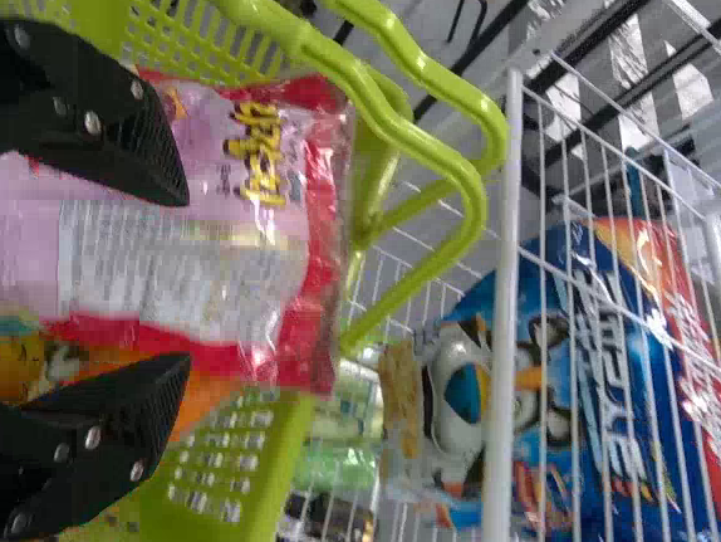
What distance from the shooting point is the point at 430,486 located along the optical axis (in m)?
0.43

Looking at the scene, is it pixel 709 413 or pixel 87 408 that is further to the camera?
pixel 709 413

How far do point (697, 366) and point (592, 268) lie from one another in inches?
4.26

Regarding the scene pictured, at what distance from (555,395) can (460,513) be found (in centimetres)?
14.5

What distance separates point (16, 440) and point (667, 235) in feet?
1.61

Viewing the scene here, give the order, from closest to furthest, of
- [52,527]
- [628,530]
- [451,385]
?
1. [52,527]
2. [628,530]
3. [451,385]

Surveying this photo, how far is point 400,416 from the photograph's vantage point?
0.48m

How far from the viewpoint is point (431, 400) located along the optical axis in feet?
1.51

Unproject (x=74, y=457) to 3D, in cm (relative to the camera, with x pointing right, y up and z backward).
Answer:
(-6.9, -4.5, -11.9)

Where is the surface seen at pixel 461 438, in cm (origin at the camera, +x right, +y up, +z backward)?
(8.7, -14.4, -42.2)

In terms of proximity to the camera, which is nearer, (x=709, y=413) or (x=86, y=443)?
(x=86, y=443)

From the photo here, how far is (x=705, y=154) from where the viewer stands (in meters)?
1.98

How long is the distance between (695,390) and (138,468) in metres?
0.39

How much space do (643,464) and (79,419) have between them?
36.7 centimetres

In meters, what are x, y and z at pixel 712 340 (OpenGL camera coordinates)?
(0.288, -0.057, -0.397)

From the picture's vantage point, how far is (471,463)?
0.41 metres

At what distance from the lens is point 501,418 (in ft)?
0.77

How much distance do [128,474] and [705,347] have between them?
0.42 meters

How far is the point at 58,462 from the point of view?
115 mm

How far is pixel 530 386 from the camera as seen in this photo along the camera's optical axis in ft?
1.32

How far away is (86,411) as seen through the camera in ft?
0.42

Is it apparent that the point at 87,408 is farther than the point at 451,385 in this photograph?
No

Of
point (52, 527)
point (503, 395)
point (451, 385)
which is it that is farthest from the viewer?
point (451, 385)
